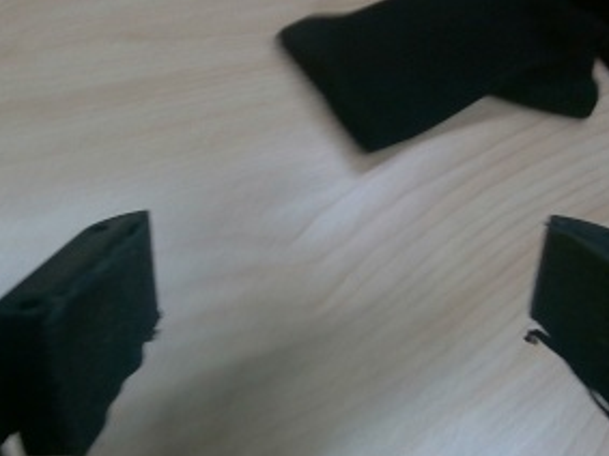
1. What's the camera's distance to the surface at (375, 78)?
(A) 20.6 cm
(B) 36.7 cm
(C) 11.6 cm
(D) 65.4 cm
A
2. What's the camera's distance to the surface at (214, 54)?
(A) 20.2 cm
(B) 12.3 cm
A
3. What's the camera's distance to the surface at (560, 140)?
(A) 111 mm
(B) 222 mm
B
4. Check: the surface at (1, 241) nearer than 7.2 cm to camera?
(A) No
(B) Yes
A
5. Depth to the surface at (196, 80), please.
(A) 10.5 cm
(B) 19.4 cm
B
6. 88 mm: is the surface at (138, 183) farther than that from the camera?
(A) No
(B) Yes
B
